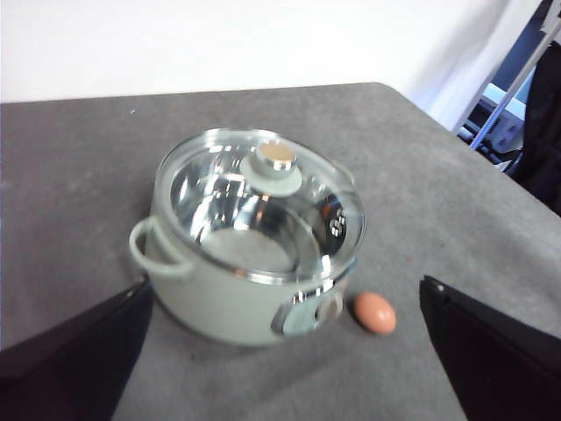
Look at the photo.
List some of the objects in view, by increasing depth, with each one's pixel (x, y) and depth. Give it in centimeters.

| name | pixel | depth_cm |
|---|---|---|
| brown egg | [372, 310] | 50.9 |
| glass pot lid | [262, 206] | 56.8 |

